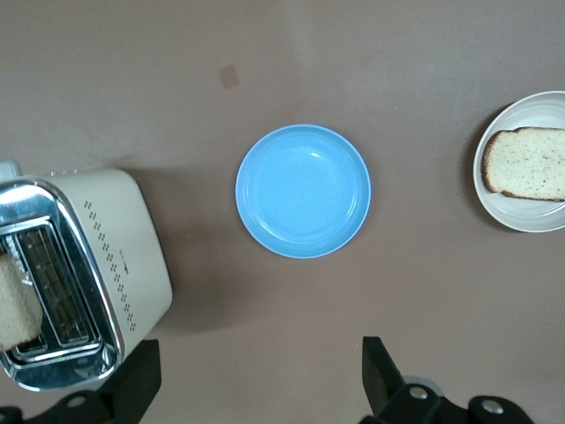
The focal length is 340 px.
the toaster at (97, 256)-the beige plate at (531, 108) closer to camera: toaster
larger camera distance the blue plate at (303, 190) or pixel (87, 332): blue plate at (303, 190)
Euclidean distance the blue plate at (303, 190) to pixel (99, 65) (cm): 36
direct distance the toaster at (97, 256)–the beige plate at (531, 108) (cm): 60
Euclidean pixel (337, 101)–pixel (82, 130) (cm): 39
